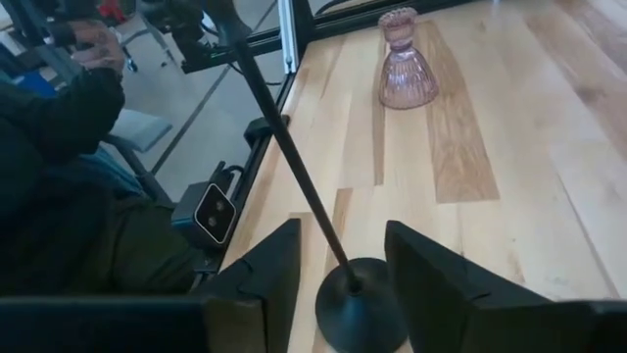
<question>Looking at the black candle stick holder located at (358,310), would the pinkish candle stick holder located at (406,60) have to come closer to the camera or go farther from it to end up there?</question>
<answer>closer</answer>
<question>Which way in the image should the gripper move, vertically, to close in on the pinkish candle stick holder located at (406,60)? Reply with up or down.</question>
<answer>up</answer>
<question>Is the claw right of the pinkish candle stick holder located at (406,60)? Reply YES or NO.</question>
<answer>NO</answer>
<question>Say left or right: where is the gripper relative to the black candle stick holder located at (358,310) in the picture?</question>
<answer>left</answer>
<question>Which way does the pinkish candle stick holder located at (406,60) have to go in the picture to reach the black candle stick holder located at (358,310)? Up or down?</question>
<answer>down</answer>
